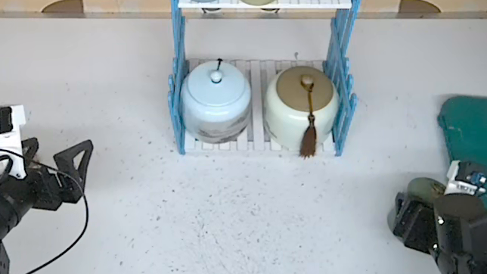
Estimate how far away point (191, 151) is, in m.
1.007
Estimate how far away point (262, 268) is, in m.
0.882
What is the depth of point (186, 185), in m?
0.972
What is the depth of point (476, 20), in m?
1.240
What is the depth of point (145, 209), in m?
0.949
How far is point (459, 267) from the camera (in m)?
0.658
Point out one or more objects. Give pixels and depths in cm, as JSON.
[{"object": "cream jar with tassel", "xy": [300, 100], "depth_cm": 93.7}]
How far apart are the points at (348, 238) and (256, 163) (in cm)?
19.9
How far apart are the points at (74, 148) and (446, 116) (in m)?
0.674
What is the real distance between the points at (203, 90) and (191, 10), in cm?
37.4
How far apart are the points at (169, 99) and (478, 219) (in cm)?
46.9
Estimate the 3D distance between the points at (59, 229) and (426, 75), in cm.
85.7
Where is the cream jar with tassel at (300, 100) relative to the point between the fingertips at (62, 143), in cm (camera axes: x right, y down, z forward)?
36.3, -5.4, 14.5
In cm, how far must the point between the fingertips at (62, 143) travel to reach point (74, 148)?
7.1
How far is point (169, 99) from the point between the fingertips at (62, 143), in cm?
18.8
